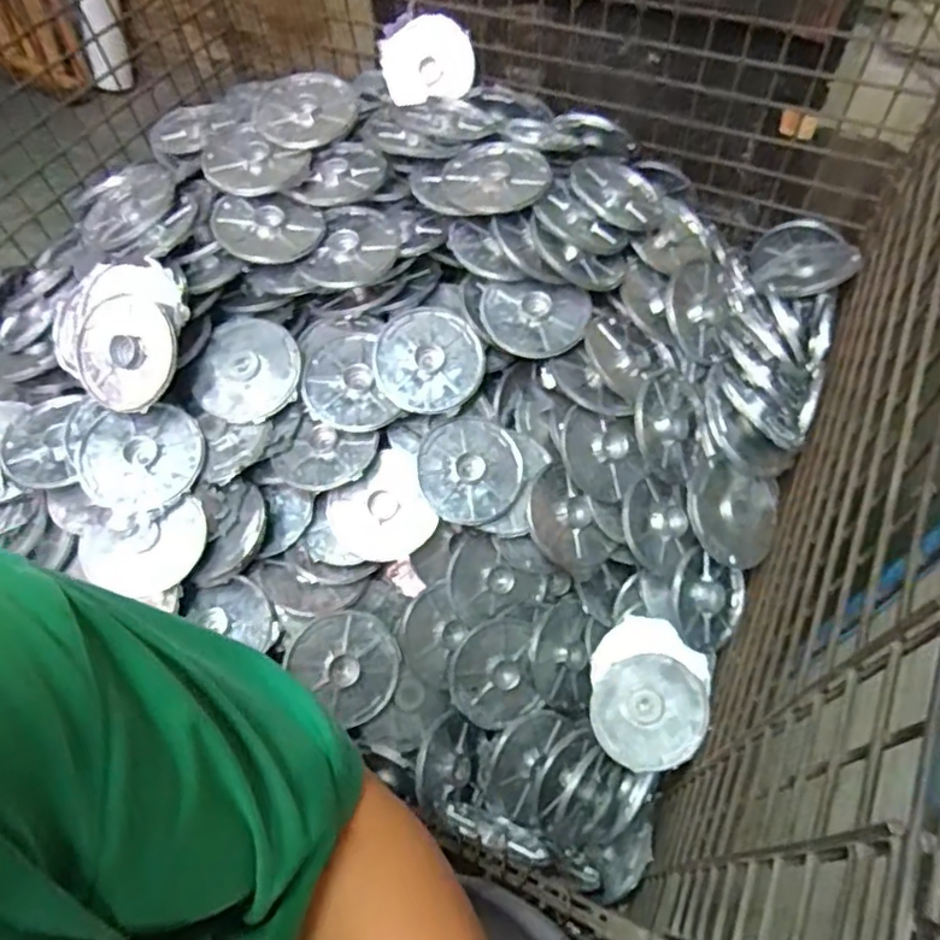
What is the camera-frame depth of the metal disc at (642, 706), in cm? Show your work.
Edge pixels: (589, 713), (709, 713)
True span across the line of sight: about 14.6 cm
Span in the image = 709 - 589 = 120 px
Focal length: about 680 px
Depth = focal length * true span / span in the image = 680 * 14.6 / 120 = 82.7 cm
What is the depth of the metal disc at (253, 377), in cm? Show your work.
Edge pixels: (194, 371), (301, 370)
True span across the line of sight: about 13.6 cm
Span in the image = sqrt((301 - 194)^2 + (371 - 370)^2) = 107 px
Depth = focal length * true span / span in the image = 680 * 13.6 / 107 = 86.4 cm
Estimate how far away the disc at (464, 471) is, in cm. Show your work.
Edge pixels: (470, 416), (470, 527)
True span across the line of sight: about 14.3 cm
Span in the image = 527 - 416 = 111 px
Depth = focal length * true span / span in the image = 680 * 14.3 / 111 = 87.6 cm
